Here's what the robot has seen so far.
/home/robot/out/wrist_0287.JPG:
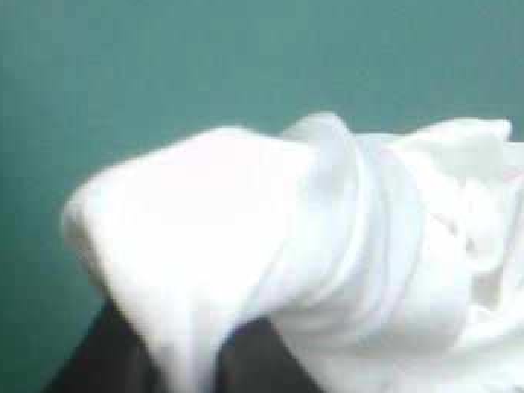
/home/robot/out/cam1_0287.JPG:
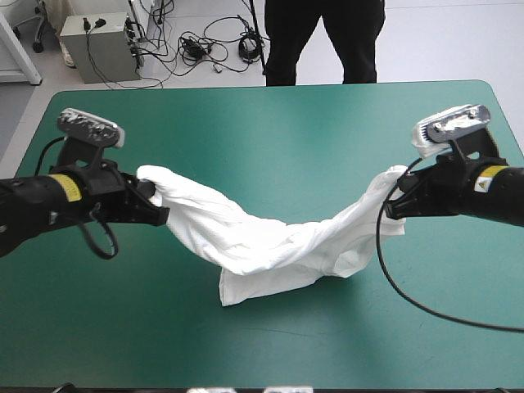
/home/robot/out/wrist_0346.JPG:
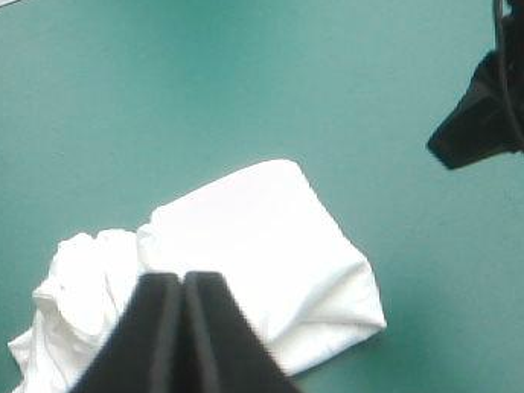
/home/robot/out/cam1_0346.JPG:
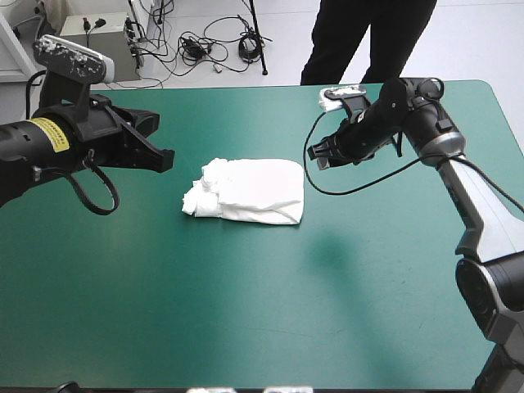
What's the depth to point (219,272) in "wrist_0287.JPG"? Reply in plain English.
Judging by eye, point (219,272) in "wrist_0287.JPG" is 10.5 centimeters from the camera.
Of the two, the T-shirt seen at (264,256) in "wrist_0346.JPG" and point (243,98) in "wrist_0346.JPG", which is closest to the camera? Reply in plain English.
Of the T-shirt seen at (264,256) in "wrist_0346.JPG" and point (243,98) in "wrist_0346.JPG", the camera is closer to the T-shirt seen at (264,256) in "wrist_0346.JPG".
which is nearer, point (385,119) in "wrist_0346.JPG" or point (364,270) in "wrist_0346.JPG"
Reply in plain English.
Between point (385,119) in "wrist_0346.JPG" and point (364,270) in "wrist_0346.JPG", the one closer to the camera is point (364,270) in "wrist_0346.JPG".
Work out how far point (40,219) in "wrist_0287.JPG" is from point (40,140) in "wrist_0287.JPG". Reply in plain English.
A straight line from point (40,219) in "wrist_0287.JPG" to point (40,140) in "wrist_0287.JPG" would be 4.9 centimeters long.
